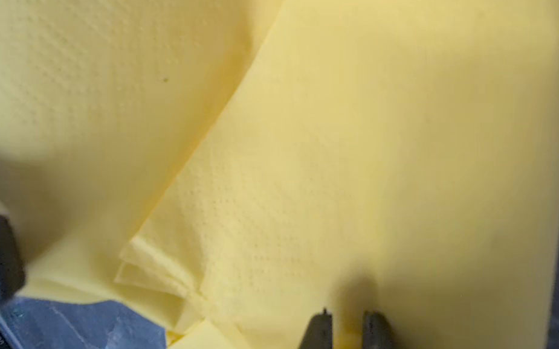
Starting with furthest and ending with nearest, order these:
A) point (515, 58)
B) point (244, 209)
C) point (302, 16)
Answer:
point (244, 209)
point (302, 16)
point (515, 58)

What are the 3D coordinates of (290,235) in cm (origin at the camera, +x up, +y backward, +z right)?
(-1.3, -10.4, 0.4)

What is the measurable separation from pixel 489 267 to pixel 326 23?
0.06m

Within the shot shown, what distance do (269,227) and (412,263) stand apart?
37 millimetres

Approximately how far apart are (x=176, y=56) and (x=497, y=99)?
6.9 centimetres

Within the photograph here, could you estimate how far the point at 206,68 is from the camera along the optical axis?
3.86 inches

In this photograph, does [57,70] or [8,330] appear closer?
[57,70]

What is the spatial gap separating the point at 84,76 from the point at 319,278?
2.63 inches

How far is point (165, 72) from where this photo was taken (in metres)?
0.10

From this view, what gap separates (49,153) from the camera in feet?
0.32

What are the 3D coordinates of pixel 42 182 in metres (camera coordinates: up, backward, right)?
(0.000, -0.102, -0.052)

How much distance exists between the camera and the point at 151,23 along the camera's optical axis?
0.292 feet

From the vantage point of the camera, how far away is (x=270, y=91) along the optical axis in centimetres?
9.7

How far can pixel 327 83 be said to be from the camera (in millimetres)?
87

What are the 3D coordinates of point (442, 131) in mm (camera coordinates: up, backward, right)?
(8, -75, 32)

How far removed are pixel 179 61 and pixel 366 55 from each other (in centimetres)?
4.3

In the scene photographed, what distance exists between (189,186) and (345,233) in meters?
0.04

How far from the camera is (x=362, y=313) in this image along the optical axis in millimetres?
97

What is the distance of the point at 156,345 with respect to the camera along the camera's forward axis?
0.617ft

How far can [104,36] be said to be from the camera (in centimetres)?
8.8

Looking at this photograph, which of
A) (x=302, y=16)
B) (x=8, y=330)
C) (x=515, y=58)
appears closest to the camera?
(x=515, y=58)

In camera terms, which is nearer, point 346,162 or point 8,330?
point 346,162
